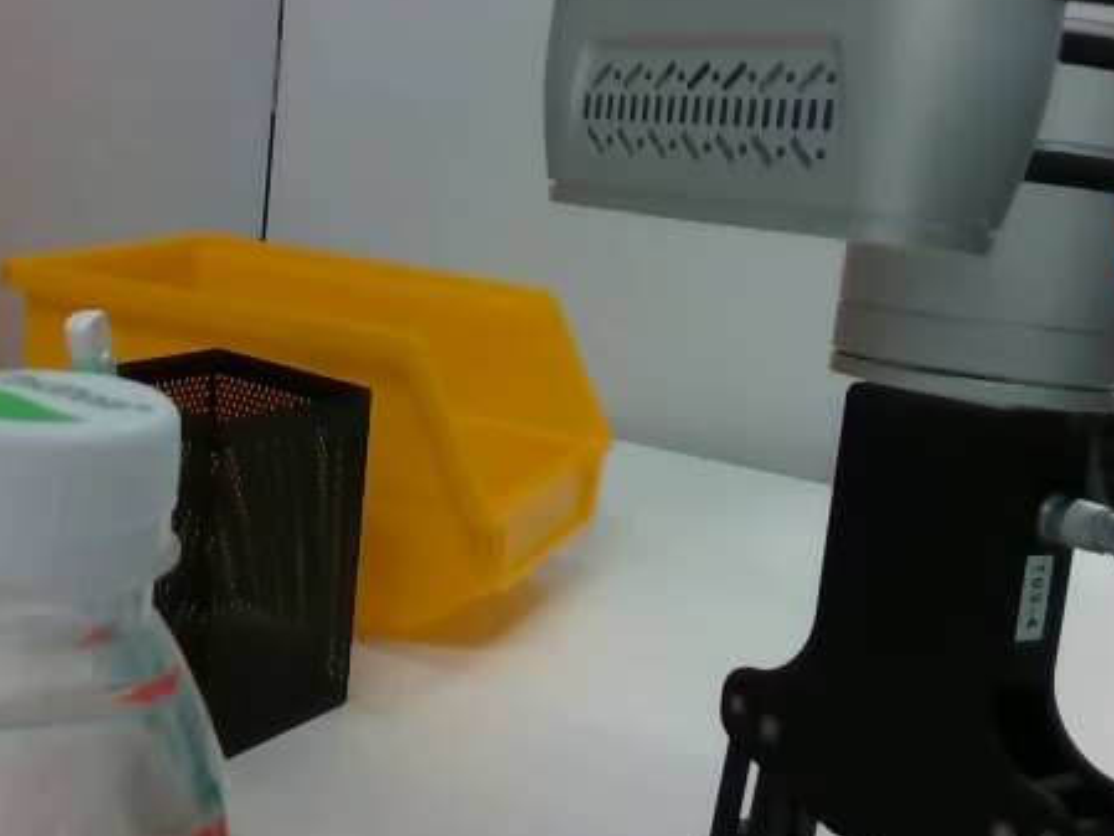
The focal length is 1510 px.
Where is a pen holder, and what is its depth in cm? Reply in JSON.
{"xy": [256, 596], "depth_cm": 45.7}
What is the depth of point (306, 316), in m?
0.539
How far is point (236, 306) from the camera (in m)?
0.549
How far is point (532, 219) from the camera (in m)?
0.910
